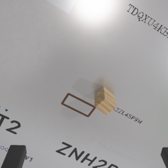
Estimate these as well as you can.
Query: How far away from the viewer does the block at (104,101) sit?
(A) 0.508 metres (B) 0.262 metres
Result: (B)
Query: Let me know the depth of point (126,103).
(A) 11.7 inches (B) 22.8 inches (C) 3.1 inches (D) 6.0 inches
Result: (A)
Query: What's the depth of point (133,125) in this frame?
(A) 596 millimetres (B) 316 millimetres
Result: (B)
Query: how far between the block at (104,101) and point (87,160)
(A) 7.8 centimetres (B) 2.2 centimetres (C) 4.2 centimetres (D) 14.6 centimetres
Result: (D)
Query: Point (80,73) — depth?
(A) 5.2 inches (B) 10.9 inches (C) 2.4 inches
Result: (B)
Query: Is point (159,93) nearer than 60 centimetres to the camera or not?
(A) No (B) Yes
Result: (B)
